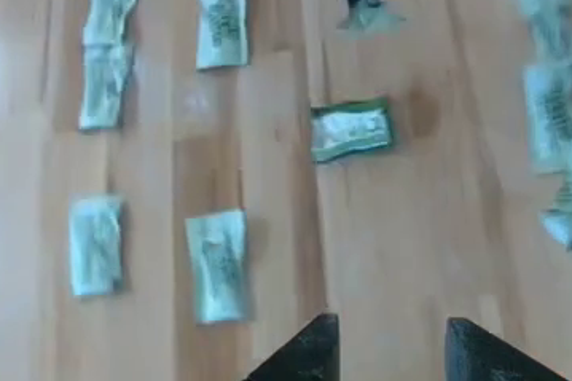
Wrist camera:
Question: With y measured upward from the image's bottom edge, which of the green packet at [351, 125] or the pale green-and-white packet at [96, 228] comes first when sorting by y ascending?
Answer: The pale green-and-white packet

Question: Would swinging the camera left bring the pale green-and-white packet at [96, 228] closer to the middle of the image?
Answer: Yes

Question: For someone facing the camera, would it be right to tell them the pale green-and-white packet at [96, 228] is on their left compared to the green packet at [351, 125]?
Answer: No

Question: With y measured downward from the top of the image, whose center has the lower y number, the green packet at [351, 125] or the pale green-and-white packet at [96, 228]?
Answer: The green packet

